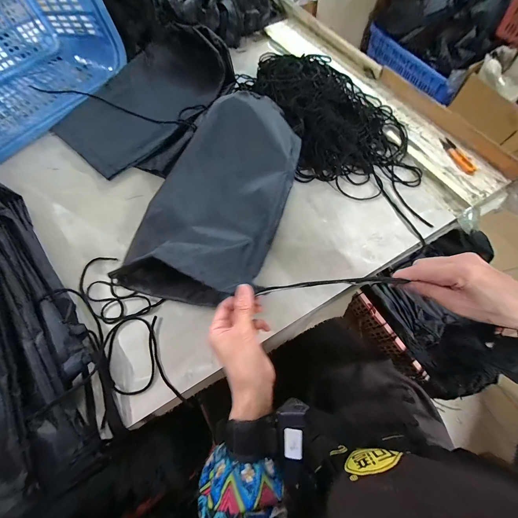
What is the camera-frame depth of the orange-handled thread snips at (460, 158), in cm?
49.1
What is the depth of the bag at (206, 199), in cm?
41.1
